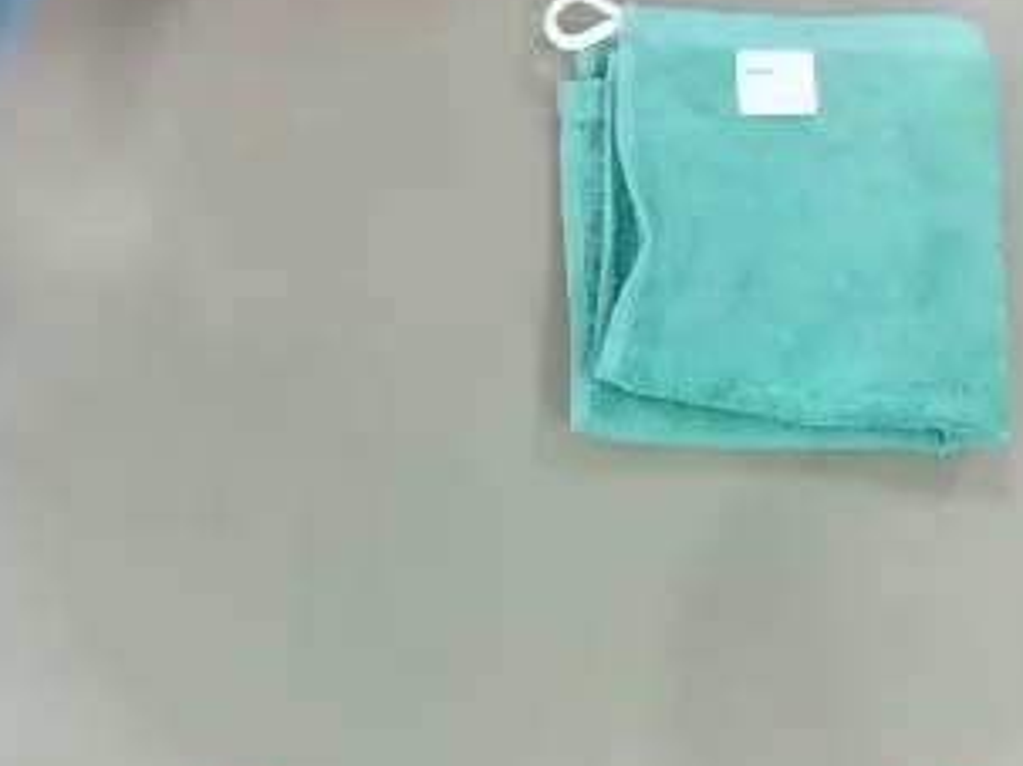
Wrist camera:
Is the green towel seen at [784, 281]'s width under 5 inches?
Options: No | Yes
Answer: No
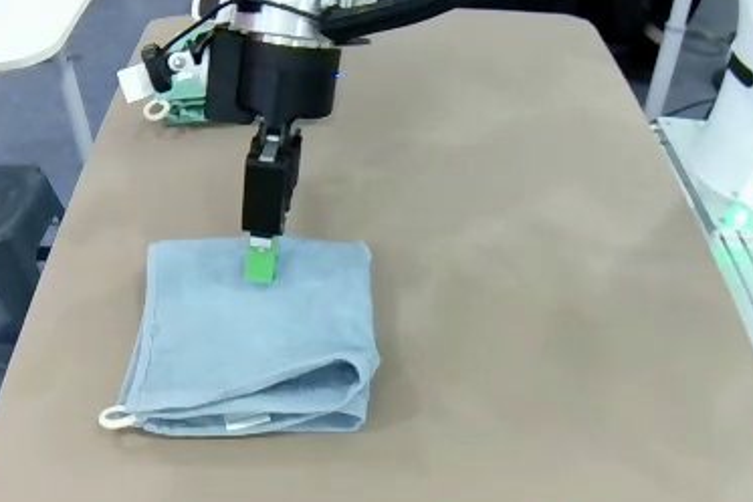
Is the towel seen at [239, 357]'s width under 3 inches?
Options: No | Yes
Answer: No
